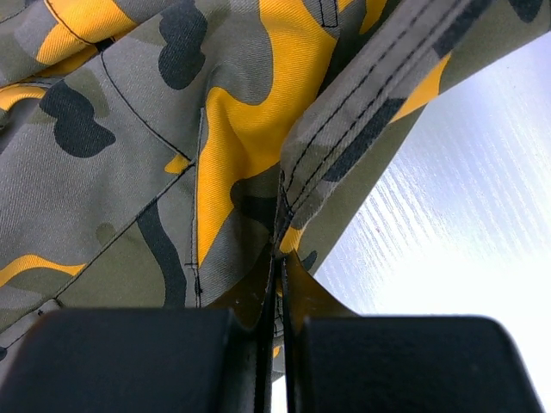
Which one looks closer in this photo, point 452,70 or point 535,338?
point 452,70

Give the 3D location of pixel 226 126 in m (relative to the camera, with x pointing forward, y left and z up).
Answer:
(0.150, 0.024, 0.037)

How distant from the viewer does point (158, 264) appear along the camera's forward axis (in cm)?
18.2

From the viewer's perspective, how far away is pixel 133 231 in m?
0.18

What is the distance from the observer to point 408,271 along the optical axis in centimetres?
17.9

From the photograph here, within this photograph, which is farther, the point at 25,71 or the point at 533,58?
the point at 533,58

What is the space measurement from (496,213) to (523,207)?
0.047 ft

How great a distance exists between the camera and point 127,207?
0.17 metres

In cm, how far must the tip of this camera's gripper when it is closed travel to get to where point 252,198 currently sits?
3.0

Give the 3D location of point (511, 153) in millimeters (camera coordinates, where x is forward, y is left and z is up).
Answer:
(172, -120, 28)

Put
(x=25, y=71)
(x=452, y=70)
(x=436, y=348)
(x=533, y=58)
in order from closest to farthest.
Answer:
(x=436, y=348), (x=452, y=70), (x=25, y=71), (x=533, y=58)

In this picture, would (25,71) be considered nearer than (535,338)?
Yes

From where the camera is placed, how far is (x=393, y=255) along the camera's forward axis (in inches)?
7.03

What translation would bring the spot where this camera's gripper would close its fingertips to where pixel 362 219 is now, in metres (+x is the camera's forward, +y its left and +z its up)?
(0.029, -0.045, 0.012)

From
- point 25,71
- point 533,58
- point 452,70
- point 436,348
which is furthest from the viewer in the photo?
point 533,58

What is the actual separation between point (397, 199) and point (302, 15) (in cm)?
9.9

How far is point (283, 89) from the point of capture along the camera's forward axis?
0.15 meters

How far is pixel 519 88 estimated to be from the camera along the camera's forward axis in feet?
0.56

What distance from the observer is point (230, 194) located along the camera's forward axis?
15.2cm

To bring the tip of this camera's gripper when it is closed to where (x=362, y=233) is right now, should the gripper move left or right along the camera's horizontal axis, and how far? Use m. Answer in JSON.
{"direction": "right", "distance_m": 0.045}

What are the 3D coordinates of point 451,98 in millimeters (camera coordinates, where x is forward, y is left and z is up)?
(172, -88, 56)

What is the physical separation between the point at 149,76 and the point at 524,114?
0.602ft

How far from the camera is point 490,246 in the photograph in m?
0.18

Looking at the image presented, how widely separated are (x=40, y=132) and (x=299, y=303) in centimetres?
13.3

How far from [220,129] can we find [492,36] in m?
0.11

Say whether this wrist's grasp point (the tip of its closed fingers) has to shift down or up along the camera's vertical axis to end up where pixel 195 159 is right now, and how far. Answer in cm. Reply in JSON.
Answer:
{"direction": "up", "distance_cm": 4.3}
